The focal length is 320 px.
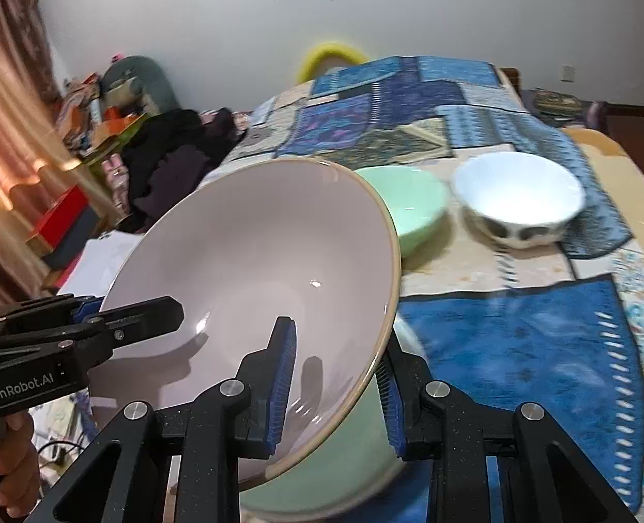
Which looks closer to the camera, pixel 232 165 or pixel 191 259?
pixel 191 259

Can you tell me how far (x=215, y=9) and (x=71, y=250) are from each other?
1.262 metres

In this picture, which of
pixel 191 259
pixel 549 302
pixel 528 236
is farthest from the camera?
pixel 528 236

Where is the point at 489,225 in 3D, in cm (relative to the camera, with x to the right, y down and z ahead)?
(15.1, -3.2, 26.0)

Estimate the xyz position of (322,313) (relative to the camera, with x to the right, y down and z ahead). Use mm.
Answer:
(0, 22, 135)

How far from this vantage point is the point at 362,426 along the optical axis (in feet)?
0.607

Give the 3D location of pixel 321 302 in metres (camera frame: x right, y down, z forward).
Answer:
(0.000, 0.018, 0.138)

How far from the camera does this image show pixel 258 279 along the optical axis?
16.0 cm

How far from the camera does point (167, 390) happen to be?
129 mm

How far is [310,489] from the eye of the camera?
16.3cm

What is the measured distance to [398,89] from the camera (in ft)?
2.045

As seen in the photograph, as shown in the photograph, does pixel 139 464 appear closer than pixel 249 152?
Yes

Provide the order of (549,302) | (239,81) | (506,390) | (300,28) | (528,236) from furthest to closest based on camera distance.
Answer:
(239,81)
(300,28)
(528,236)
(549,302)
(506,390)

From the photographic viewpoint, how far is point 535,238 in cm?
23.9

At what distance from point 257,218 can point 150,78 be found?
1.739 metres

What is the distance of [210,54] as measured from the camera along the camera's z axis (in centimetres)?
132.2

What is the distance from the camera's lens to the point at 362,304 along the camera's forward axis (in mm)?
114

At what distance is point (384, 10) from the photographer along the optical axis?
1.079 meters

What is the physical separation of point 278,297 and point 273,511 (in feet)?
0.467

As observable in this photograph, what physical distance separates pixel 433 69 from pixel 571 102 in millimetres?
908

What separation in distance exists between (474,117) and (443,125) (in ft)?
0.200

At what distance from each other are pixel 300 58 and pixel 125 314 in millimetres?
1568

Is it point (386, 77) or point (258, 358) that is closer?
point (258, 358)
